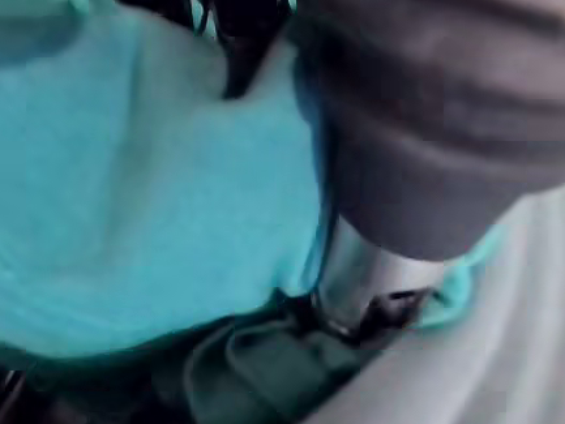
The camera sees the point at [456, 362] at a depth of 9 cm.
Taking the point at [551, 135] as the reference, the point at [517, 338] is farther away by 6 cm.
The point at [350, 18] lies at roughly 8 cm from the camera.
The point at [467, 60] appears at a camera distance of 9 cm.
